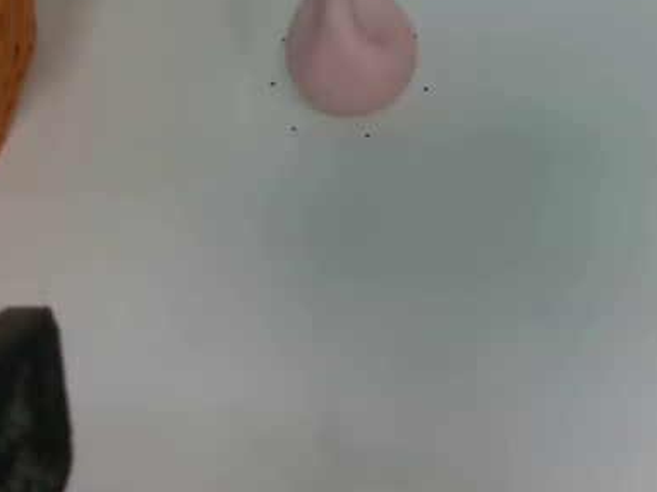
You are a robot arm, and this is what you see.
Before the grasp: does the peach fit within a 5 centimetres grip aperture?
Answer:
No.
please estimate depth for the peach
I need it in centimeters. No need to be exact. Digits only.
Answer:
48
